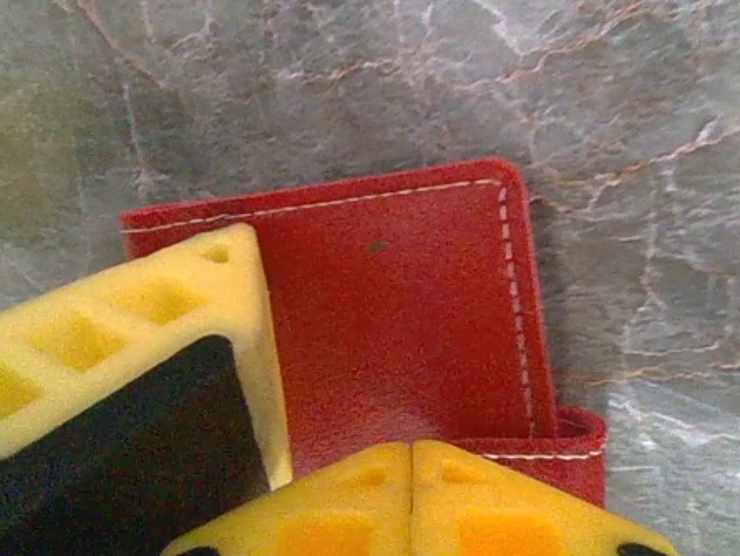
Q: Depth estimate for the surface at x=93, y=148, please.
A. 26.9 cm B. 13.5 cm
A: B
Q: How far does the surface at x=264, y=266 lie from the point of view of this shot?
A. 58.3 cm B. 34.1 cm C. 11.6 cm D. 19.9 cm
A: C
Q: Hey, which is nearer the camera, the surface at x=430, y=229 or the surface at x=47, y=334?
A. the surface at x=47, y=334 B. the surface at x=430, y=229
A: A
